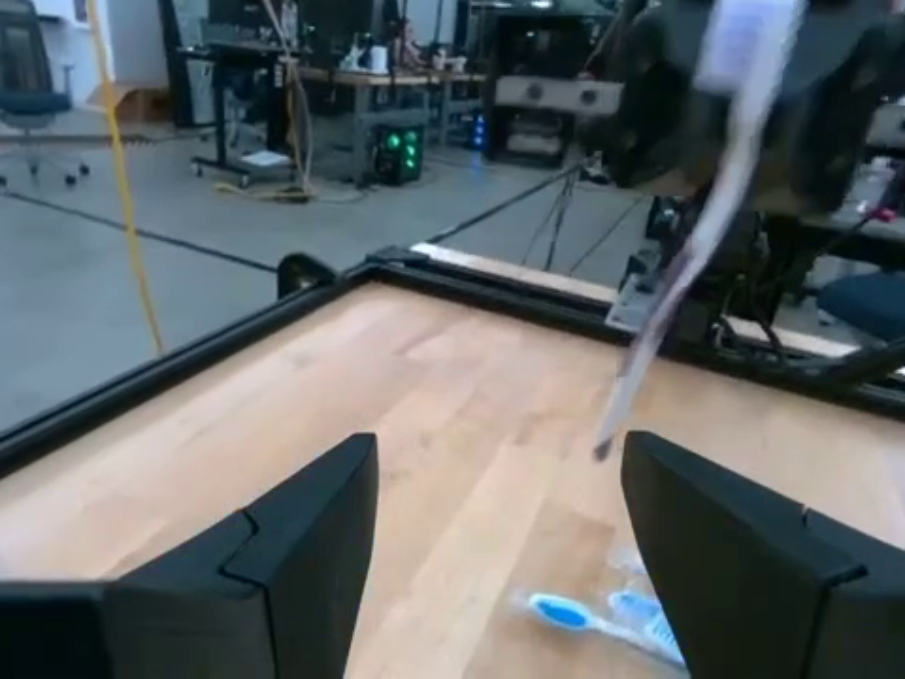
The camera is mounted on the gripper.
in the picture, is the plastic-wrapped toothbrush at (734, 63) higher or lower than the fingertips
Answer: Higher
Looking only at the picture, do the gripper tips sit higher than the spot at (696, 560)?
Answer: Yes
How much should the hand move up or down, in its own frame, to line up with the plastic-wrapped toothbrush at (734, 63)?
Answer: Up: 0.069 m
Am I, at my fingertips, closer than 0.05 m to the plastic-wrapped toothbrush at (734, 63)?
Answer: No
